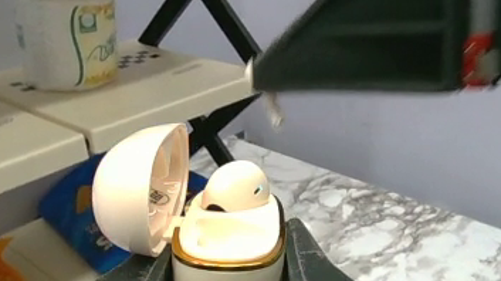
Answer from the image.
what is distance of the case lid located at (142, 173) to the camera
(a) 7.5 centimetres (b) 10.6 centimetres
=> b
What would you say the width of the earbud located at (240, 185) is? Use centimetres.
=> 1.5 centimetres
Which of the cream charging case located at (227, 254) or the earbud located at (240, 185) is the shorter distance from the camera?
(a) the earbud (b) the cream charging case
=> b
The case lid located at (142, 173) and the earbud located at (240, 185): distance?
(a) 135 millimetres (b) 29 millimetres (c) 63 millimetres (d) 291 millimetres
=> b
